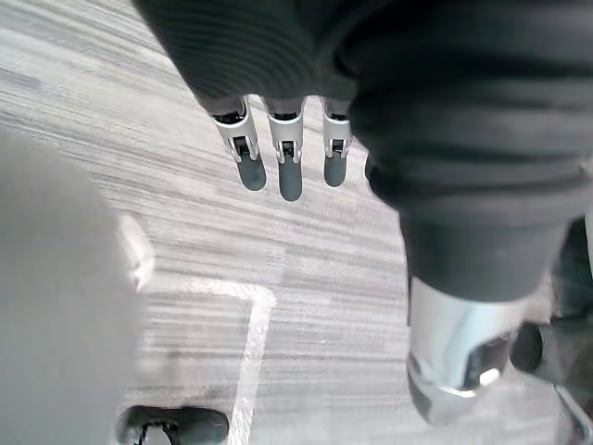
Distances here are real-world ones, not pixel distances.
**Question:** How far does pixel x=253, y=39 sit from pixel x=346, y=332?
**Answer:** That's roughly 667 mm.

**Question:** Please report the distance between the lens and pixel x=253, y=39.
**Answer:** Looks like 63 mm.

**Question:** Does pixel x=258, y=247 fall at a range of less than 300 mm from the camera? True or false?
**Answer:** false

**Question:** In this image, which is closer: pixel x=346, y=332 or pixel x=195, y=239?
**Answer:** Going with pixel x=195, y=239.

